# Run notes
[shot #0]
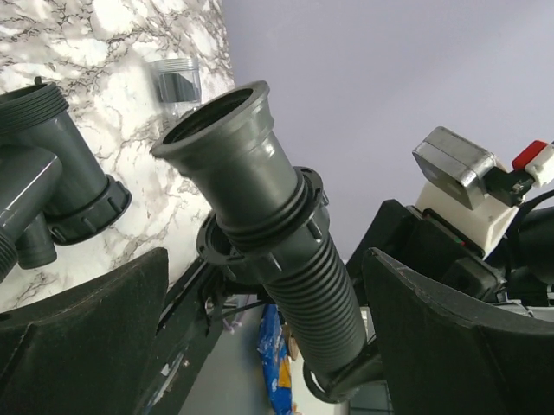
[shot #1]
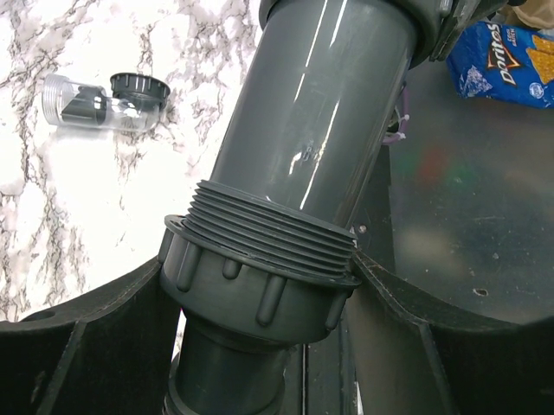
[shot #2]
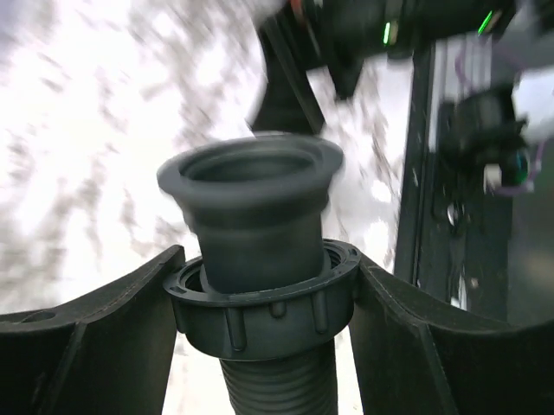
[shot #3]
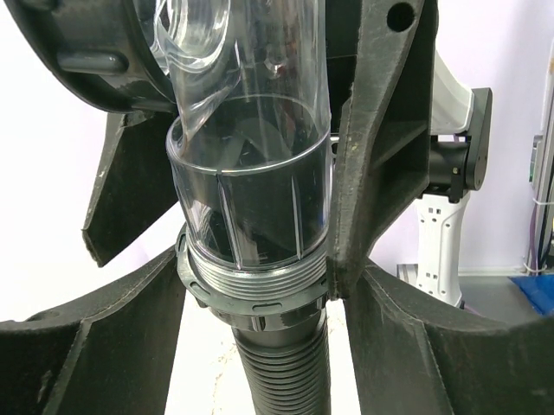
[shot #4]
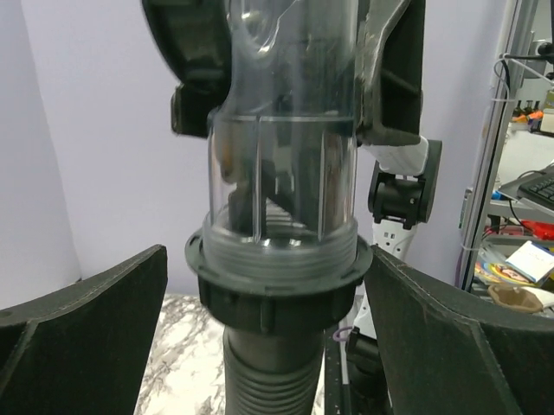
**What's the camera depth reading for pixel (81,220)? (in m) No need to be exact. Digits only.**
0.93

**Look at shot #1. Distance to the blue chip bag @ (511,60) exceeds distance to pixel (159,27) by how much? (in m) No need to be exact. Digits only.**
0.11

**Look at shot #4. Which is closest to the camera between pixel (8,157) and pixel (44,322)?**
pixel (44,322)

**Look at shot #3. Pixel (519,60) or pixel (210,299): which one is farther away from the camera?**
pixel (519,60)

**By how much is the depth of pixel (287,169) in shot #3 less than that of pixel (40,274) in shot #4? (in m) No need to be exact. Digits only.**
0.75

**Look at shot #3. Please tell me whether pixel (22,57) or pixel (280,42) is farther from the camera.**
pixel (22,57)

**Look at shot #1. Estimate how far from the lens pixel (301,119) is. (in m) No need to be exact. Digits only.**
0.09

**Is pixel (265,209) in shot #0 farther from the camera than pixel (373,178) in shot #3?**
yes

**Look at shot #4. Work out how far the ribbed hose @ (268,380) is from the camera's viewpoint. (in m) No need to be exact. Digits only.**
0.12

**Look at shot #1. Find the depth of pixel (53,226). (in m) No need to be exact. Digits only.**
0.38

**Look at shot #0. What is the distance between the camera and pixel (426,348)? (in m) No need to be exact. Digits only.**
0.08

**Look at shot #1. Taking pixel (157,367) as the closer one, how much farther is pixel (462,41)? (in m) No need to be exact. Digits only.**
0.48

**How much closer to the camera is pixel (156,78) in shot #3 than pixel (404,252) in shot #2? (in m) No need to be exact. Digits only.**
0.40

